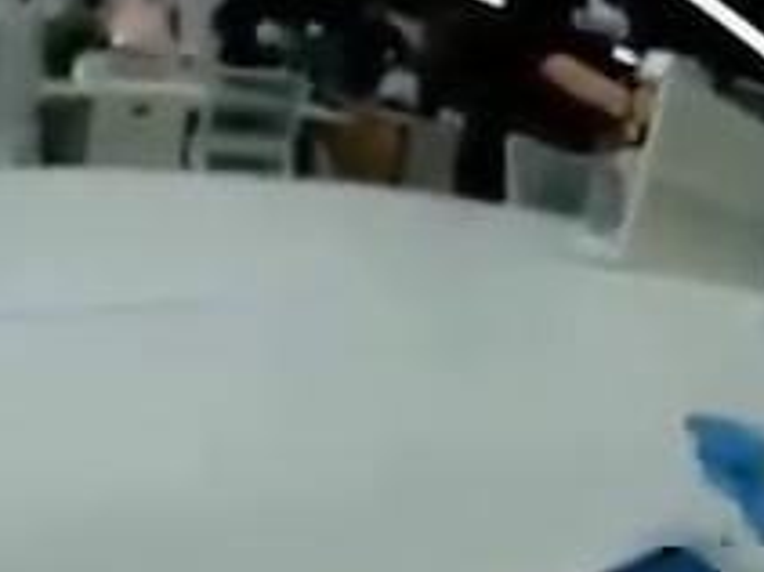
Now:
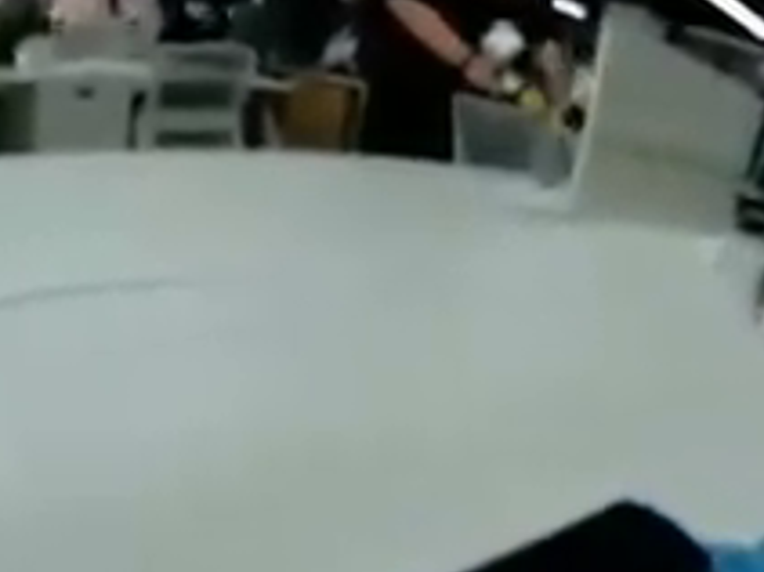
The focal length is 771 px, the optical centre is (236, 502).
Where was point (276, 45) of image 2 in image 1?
[332, 75]
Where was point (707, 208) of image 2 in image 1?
[752, 264]
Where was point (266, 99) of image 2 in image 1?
[318, 129]
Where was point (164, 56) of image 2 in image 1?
[219, 78]
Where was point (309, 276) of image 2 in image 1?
[363, 307]
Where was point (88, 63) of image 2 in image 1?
[144, 80]
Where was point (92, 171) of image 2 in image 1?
[146, 190]
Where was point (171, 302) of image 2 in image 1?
[228, 323]
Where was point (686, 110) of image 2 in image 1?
[734, 163]
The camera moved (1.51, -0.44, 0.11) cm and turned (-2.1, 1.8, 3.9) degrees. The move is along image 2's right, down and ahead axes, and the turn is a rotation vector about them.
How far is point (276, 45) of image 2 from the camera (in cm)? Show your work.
In image 1: (332, 75)
Lens distortion: too large to triangulate
Estimated depth ≈ 339.3 cm
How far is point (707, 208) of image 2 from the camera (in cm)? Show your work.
In image 1: (752, 264)
Lens distortion: too large to triangulate
Estimated depth ≈ 141.8 cm
